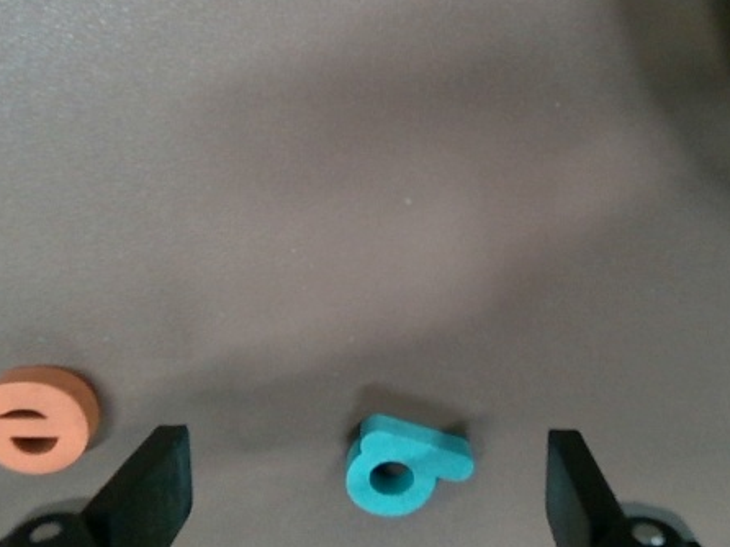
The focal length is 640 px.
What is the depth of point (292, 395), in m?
0.16
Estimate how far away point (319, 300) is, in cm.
15.8
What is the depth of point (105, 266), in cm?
15.0
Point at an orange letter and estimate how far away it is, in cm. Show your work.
Position in the image: (40, 424)
Edge pixels: (38, 367), (38, 474)
Span in the image = 474 - 367 = 107 px
True span: about 2.7 cm
Depth = focal length * true span / span in the image = 640 * 2.7 / 107 = 16.1 cm
